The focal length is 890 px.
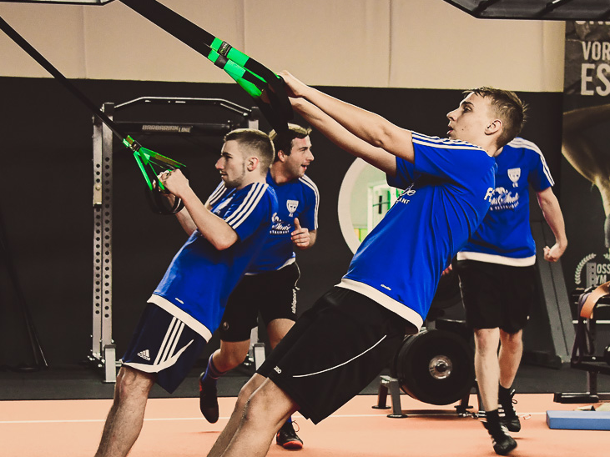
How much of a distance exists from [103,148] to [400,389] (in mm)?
2955

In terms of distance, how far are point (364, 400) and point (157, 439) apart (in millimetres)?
1966

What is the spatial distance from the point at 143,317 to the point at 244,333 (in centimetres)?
122

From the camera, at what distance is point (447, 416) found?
16.9 feet

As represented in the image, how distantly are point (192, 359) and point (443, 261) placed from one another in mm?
958

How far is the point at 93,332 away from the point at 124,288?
71cm

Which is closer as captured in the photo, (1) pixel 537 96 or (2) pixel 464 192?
(2) pixel 464 192

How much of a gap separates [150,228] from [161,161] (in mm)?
4326

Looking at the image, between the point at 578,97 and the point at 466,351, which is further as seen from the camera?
the point at 578,97

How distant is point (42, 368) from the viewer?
23.0 feet

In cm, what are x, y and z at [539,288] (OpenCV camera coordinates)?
(206, 53, 782)

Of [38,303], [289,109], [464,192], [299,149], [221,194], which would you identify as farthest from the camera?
[38,303]

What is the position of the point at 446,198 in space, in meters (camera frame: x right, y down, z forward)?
(0.39, -0.08, 2.44)

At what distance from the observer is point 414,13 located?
313 inches

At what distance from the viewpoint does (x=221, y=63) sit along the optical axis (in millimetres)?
2099

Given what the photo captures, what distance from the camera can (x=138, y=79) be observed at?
7449 millimetres

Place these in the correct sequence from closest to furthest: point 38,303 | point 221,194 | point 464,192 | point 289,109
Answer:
point 289,109, point 464,192, point 221,194, point 38,303

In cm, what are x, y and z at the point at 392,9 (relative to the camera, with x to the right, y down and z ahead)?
(77, -193, 790)

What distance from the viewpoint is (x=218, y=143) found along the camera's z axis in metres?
7.39

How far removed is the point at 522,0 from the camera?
4.58 meters

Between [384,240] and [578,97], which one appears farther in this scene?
[578,97]

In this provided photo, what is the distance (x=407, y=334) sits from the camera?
7.97 feet

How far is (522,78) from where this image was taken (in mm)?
8096
